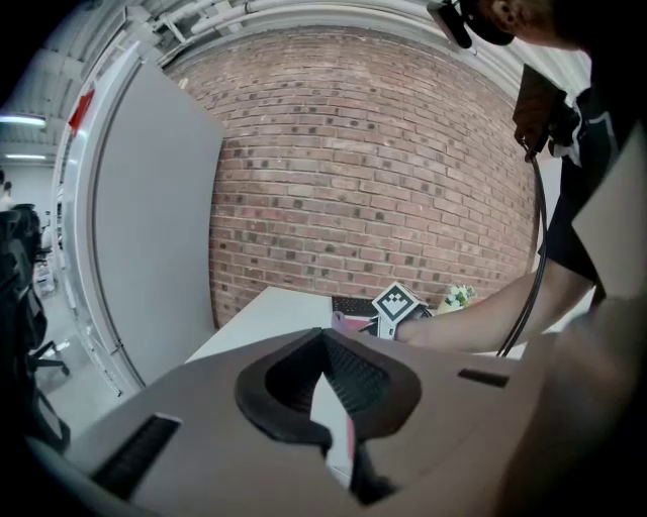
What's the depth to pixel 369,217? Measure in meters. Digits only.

0.628

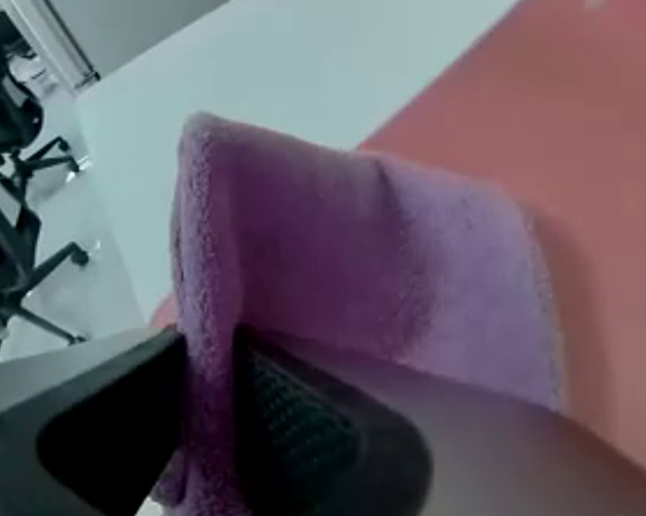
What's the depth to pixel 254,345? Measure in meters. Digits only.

0.099

